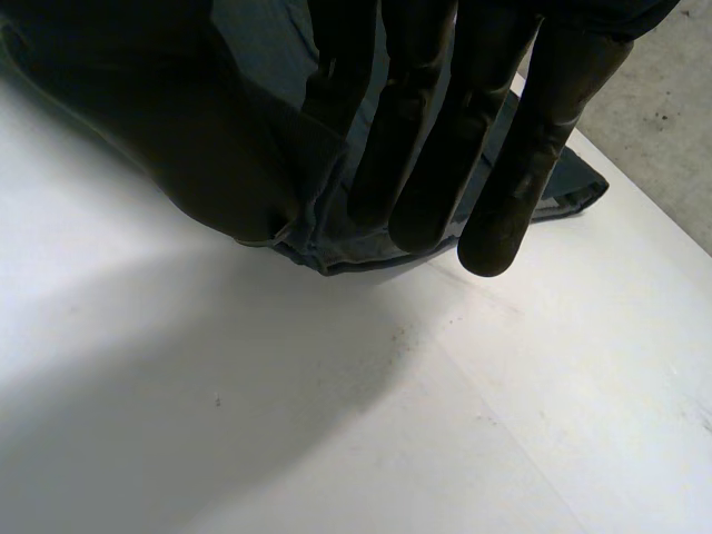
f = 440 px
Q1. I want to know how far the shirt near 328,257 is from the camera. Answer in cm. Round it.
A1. 18 centimeters.

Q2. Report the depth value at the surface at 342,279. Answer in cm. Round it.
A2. 19 centimeters.

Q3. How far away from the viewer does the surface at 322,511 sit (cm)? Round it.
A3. 13 centimeters.

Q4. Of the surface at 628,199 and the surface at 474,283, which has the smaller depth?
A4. The surface at 474,283.

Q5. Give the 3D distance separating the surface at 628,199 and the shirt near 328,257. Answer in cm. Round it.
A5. 48 centimeters.

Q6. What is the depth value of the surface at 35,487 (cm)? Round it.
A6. 10 centimeters.

